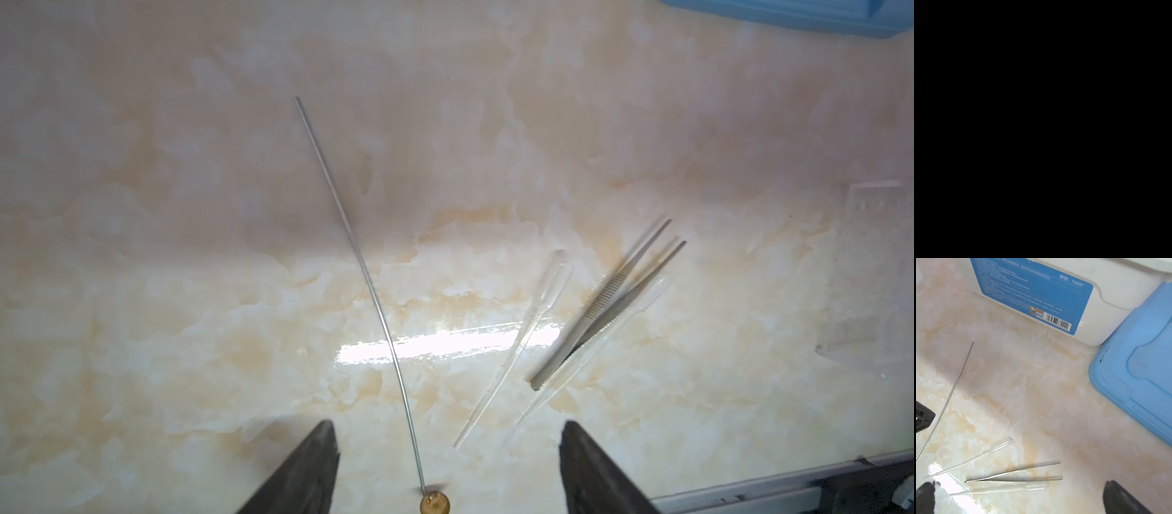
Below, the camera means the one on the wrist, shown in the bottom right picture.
How far is it, along the gripper's heading, from the fingertips to the tweezers near (995,476)?
a) 1.063 m
b) 0.116 m
c) 0.508 m
d) 0.243 m
=> b
State the lateral offset of the tweezers near (995,476) with respect to the gripper tips.
a) 0.032 m to the right
b) 0.032 m to the left
=> b
